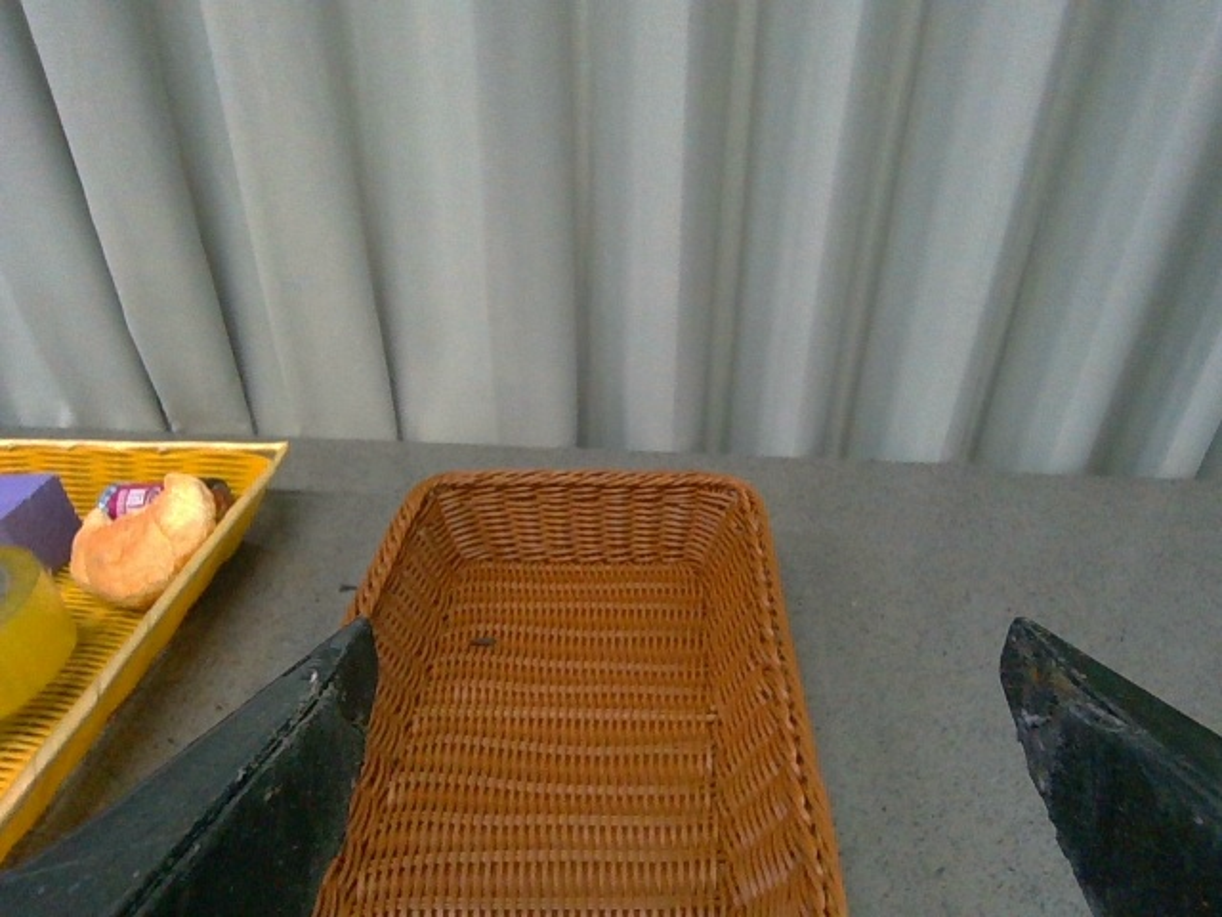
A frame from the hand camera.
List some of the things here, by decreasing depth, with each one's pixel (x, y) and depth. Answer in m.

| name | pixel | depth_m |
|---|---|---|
| purple box | [37, 514] | 0.529 |
| orange plush toy | [128, 560] | 0.488 |
| yellow cylindrical container | [37, 631] | 0.449 |
| brown wicker basket | [590, 698] | 0.441 |
| yellow plastic basket | [41, 744] | 0.366 |

